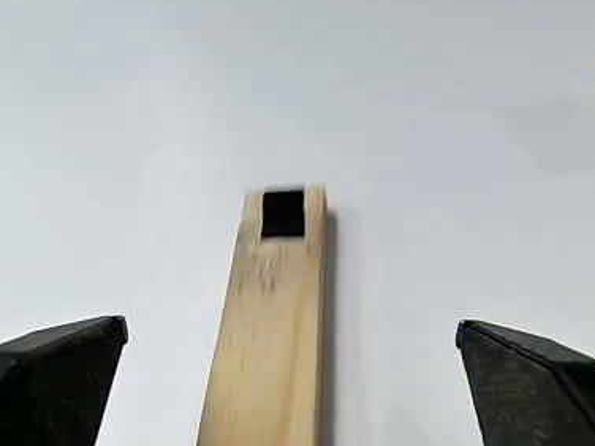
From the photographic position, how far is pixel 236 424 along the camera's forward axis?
0.347ft

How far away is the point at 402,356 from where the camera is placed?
126 mm

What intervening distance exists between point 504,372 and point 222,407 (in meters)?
0.064

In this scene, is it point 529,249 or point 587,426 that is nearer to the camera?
point 587,426

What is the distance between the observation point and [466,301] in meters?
0.136

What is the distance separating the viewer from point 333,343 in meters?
0.132

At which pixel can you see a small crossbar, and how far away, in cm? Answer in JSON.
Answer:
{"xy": [263, 399], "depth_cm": 10.9}

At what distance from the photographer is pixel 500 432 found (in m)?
0.078

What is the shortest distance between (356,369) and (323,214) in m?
0.049

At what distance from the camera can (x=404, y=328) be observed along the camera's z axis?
13.2cm

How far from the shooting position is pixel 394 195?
6.75 inches

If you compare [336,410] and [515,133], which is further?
[515,133]

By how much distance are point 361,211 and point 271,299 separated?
55 mm

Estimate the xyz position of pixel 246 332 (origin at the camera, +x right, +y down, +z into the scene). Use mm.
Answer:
(-14, 29, 123)

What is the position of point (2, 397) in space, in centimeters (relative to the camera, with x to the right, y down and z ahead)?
(-3.8, 2.2, 5.9)

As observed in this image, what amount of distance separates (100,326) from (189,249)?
8.1 cm

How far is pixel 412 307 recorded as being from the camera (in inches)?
5.39

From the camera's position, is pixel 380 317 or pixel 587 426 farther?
pixel 380 317
